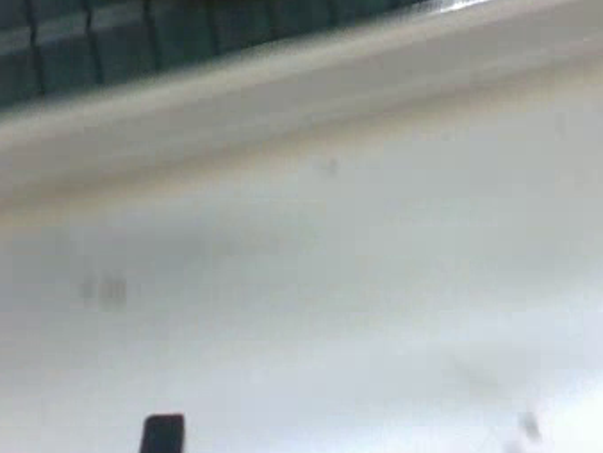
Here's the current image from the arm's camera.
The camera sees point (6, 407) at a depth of 43.2 centimetres.
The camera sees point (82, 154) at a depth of 45.3 centimetres.
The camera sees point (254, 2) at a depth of 46.8 centimetres.
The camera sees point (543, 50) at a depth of 45.4 centimetres.
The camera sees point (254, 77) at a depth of 44.7 centimetres.
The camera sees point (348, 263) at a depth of 43.8 centimetres.
